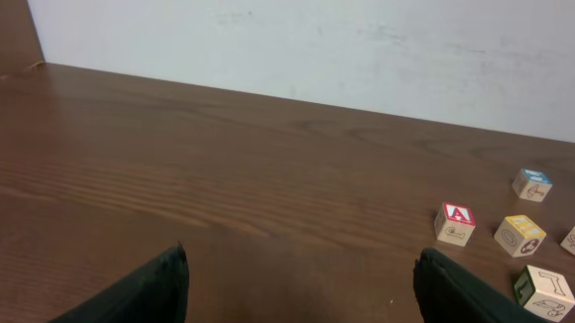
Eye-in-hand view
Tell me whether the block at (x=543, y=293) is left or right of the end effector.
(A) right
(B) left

(A)

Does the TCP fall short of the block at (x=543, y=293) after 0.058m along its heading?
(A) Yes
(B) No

(A)

